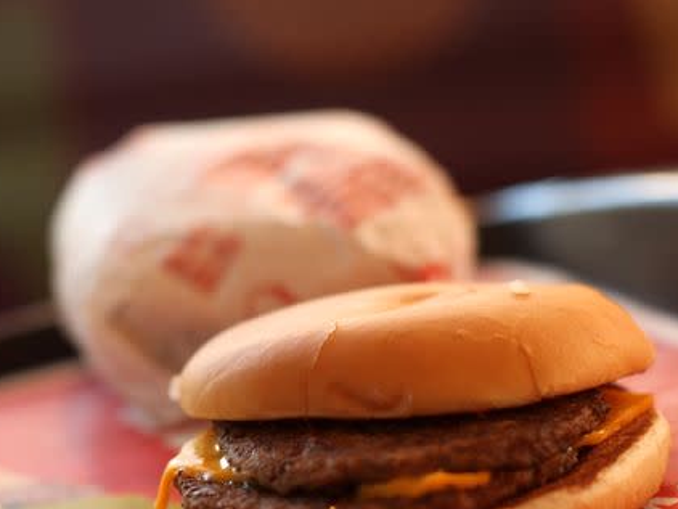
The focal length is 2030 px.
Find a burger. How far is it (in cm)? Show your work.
Position in the image: (418, 435)
Opposite edges: (167, 469), (654, 407)
Apparent size = √((654 − 167)² + (469 − 407)²) = 491 px
True size ≈ 9.9 cm
Depth = focal length × true size / apparent size = 2030 × 9.9 / 491 = 40.9 cm
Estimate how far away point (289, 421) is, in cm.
42.1
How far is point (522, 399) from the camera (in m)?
0.406
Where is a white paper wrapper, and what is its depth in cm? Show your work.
Position in the image: (238, 233)
Opposite edges: (55, 288), (444, 175)
Apparent size = √((444 − 55)² + (288 − 175)²) = 405 px
True size ≈ 10.8 cm
Depth = focal length × true size / apparent size = 2030 × 10.8 / 405 = 54.1 cm
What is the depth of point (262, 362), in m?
0.416
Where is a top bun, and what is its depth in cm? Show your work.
Position in the image: (413, 354)
Opposite edges: (177, 378), (640, 329)
Apparent size = √((640 − 177)² + (378 − 329)²) = 466 px
True size ≈ 9.5 cm
Depth = focal length × true size / apparent size = 2030 × 9.5 / 466 = 41.4 cm
